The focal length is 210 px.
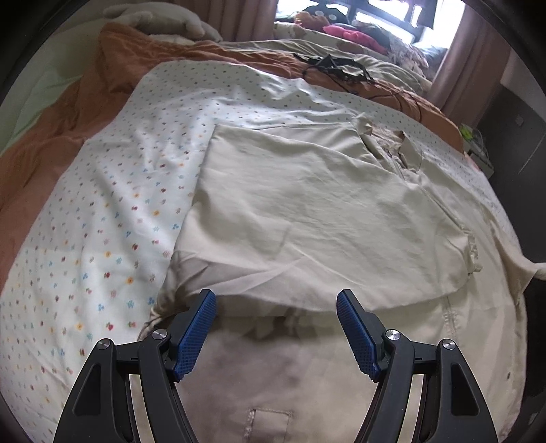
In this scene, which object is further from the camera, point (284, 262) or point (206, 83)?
point (206, 83)

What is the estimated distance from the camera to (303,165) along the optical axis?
284mm

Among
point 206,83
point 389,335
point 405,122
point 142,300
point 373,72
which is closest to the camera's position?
point 389,335

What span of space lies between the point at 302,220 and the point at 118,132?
397 millimetres

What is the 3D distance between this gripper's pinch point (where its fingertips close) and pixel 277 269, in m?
0.058

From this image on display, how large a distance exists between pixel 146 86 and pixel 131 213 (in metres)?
0.407

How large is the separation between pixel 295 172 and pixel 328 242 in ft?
0.355

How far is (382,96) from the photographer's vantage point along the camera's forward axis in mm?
462

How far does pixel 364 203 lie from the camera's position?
0.885ft

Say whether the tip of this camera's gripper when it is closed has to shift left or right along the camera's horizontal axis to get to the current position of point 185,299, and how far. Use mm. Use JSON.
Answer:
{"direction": "left", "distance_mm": 71}

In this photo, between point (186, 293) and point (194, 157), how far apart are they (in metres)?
0.215

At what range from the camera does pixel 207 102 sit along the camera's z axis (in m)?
0.365

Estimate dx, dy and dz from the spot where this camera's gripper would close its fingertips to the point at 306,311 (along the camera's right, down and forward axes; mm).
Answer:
(28, 28, 38)

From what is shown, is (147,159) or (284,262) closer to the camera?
(284,262)

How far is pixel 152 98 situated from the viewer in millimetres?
354

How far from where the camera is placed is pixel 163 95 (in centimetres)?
36.1

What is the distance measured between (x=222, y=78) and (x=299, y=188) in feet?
1.294

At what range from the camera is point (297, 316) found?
173 millimetres

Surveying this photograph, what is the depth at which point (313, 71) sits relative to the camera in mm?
453

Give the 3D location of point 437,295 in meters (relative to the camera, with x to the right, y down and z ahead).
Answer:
(0.211, 0.075, 0.204)

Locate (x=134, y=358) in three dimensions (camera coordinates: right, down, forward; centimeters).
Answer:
(-5.7, 4.9, 6.1)

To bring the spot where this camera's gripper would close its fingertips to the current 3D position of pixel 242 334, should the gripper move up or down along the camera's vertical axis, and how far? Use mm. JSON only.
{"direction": "down", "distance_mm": 44}

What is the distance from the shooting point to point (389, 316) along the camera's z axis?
18.7 cm

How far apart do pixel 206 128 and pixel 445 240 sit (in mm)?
445

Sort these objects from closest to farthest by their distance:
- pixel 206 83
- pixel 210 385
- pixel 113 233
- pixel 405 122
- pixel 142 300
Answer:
pixel 210 385 < pixel 142 300 < pixel 113 233 < pixel 206 83 < pixel 405 122

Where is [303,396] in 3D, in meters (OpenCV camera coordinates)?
(0.023, 0.125, 0.130)

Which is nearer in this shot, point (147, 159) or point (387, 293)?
point (387, 293)
